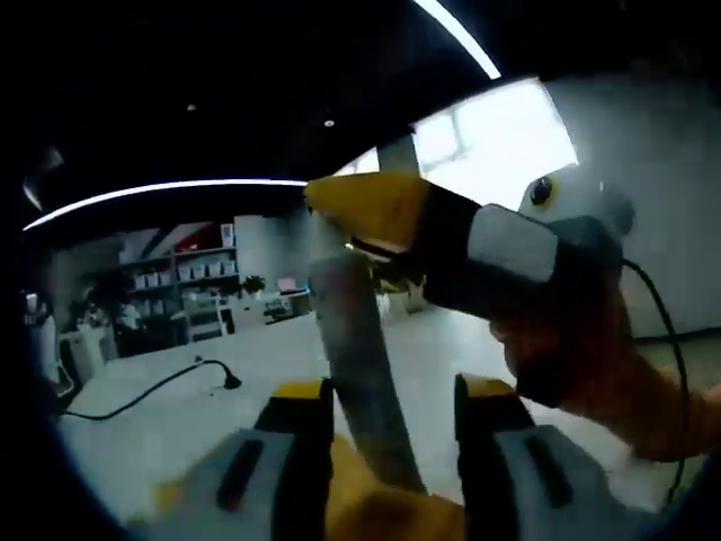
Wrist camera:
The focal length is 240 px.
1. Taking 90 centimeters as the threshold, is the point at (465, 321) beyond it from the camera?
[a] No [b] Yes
[a] No
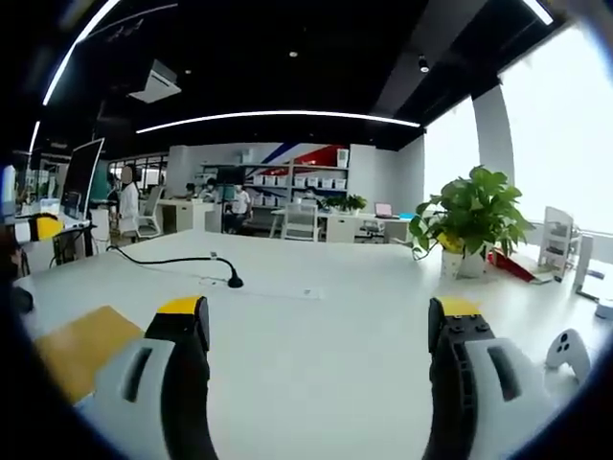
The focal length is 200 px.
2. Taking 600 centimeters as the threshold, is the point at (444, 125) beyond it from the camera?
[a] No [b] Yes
[a] No
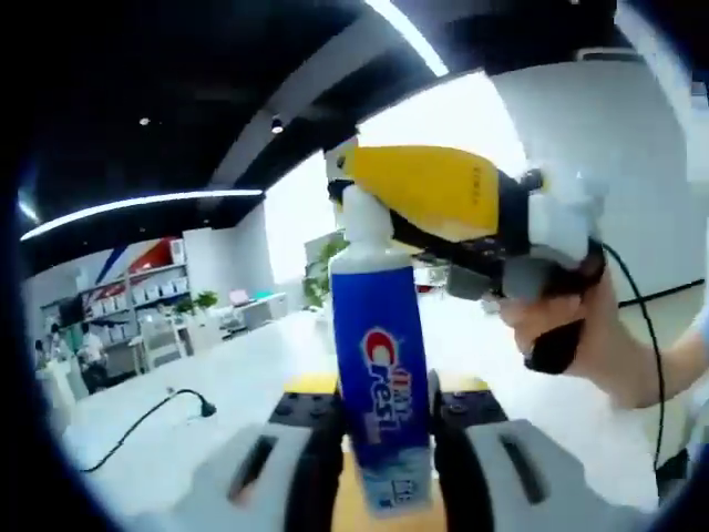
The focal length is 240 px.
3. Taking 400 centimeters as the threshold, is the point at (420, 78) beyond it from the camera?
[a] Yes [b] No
[b] No
